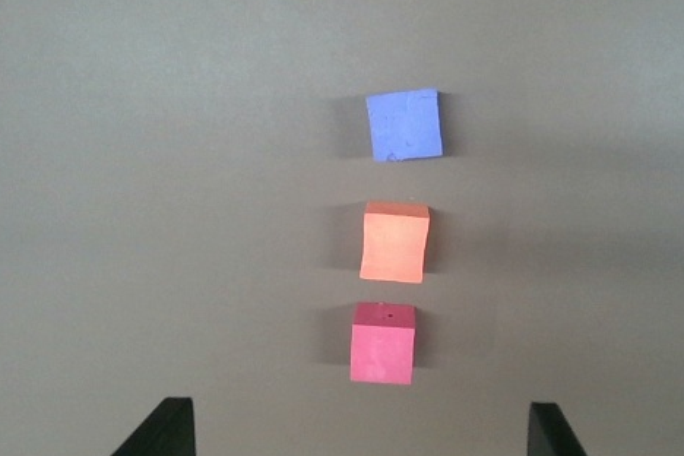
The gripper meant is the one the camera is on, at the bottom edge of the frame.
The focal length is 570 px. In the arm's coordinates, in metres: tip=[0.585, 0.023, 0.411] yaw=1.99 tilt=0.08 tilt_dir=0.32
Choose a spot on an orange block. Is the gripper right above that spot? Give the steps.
Orange block: pixel (395, 225)
Going straight down, the gripper lands at: (389, 222)
Error right in the image ≈ 0.004 m
Error up in the image ≈ -0.003 m
Image right, in the arm's axes = (cos(yaw), sin(yaw)) = (cos(1.99), sin(1.99)) = (-0.407, 0.913)
Image up, in the arm's axes = (-sin(yaw), cos(yaw)) = (-0.913, -0.407)
Move = error right × image right + error up × image up = 0.004 × (-0.407, 0.913) + (-0.003) × (-0.913, -0.407) = (0.001, 0.005) m
Target = tip + move = (0.585, 0.023) + (0.001, 0.005) = (0.586, 0.028) m
Length of the move = √(0.001² + 0.005²) = 0.005 m
Lined up (within 0.02 m)? 0.005 < 0.02, so yes
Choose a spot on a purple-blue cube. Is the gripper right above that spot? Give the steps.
Purple-blue cube: pixel (404, 119)
Going straight down, the gripper lands at: (389, 222)
Error right in the image ≈ 0.014 m
Error up in the image ≈ 0.093 m
Image right, in the arm's axes = (cos(yaw), sin(yaw)) = (cos(1.99), sin(1.99)) = (-0.407, 0.913)
Image up, in the arm's axes = (-sin(yaw), cos(yaw)) = (-0.913, -0.407)
Move = error right × image right + error up × image up = 0.014 × (-0.407, 0.913) + 0.093 × (-0.913, -0.407) = (-0.091, -0.025) m
Target = tip + move = (0.585, 0.023) + (-0.091, -0.025) = (0.494, -0.002) m
Length of the move = √((-0.091)² + (-0.025)²) = 0.094 m
Lined up (within 0.02 m)? 0.094 ≥ 0.02, so no
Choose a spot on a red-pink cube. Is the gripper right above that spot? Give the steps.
Red-pink cube: pixel (385, 328)
Going straight down, the gripper lands at: (389, 222)
Error right in the image ≈ -0.007 m
Error up in the image ≈ -0.102 m
Image right, in the arm's axes = (cos(yaw), sin(yaw)) = (cos(1.99), sin(1.99)) = (-0.407, 0.913)
Image up, in the arm's axes = (-sin(yaw), cos(yaw)) = (-0.913, -0.407)
Move = error right × image right + error up × image up = -0.007 × (-0.407, 0.913) + (-0.102) × (-0.913, -0.407) = (0.096, 0.035) m
Target = tip + move = (0.585, 0.023) + (0.096, 0.035) = (0.681, 0.058) m
Length of the move = √(0.096² + 0.035²) = 0.102 m
Lined up (within 0.02 m)? 0.102 ≥ 0.02, so no
